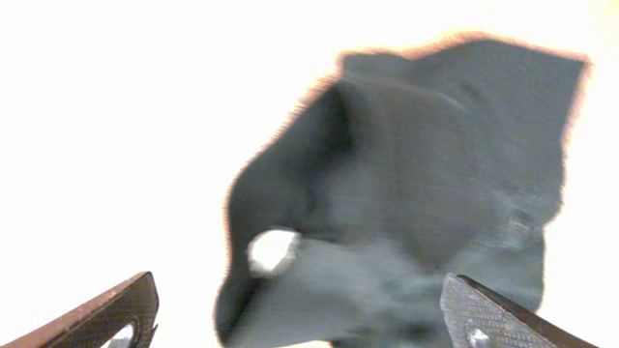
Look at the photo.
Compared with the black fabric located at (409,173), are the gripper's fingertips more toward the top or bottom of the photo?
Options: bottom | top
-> bottom
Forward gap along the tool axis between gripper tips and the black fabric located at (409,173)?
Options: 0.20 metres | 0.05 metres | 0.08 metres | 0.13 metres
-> 0.13 metres
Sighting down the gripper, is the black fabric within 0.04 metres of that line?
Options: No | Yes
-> No
